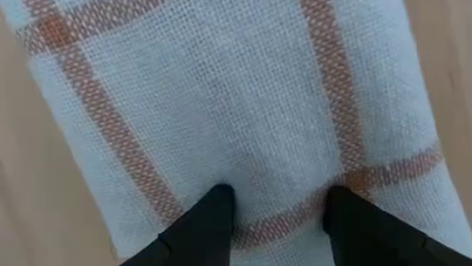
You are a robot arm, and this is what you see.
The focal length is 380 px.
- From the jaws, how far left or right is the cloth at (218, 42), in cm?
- 1.7 cm left
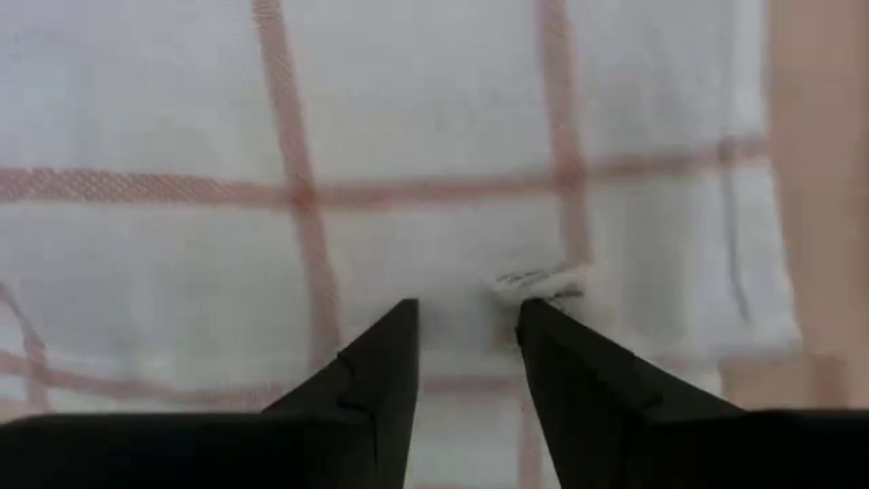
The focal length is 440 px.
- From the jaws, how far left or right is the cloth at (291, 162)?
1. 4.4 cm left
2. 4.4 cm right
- 1. 4.4 cm left
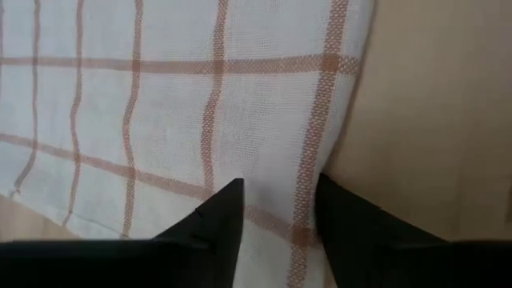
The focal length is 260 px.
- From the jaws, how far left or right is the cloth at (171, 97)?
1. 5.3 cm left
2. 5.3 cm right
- 1. 5.3 cm left
